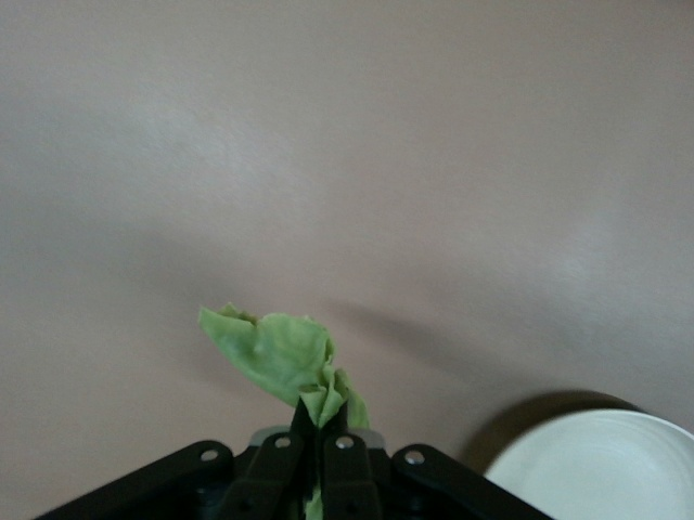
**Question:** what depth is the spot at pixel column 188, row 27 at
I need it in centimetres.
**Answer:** 30.1 centimetres

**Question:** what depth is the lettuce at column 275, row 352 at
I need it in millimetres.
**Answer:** 150 millimetres

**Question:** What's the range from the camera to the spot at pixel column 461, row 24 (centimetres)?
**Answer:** 29.7 centimetres

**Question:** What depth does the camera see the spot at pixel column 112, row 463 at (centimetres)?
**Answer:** 33.8 centimetres

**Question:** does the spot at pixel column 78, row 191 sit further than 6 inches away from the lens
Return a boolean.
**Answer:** True

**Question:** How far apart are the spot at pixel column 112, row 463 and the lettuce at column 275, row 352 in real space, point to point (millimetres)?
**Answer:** 283 millimetres

